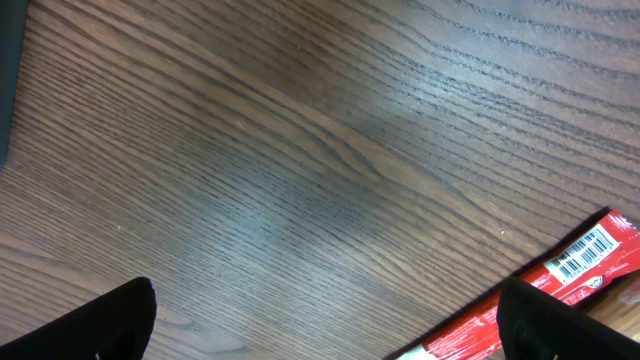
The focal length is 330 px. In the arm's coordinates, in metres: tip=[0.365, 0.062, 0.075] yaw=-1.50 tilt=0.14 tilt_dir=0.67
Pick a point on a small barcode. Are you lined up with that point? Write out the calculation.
Small barcode: pixel (583, 255)
Spot straight below the gripper: (332, 193)
Error right in the picture: about 0.130 m
Error up in the picture: about -0.026 m
Picture right, in the arm's axes = (cos(yaw), sin(yaw)) = (cos(-1.50), sin(-1.50)) = (0.071, -0.997)
Picture up, in the arm's axes = (-sin(yaw), cos(yaw)) = (0.997, 0.071)
Move = error right * picture right + error up * picture up = 0.130 * (0.071, -0.997) + (-0.026) * (0.997, 0.071) = (-0.017, -0.131) m
Target = tip + move = (0.365, 0.062) + (-0.017, -0.131) = (0.348, -0.069) m
Distance to move = sqrt((-0.017)^2 + (-0.131)^2) = 0.132 m
Lined up (within 0.02 m)? 0.132 >= 0.02, so no
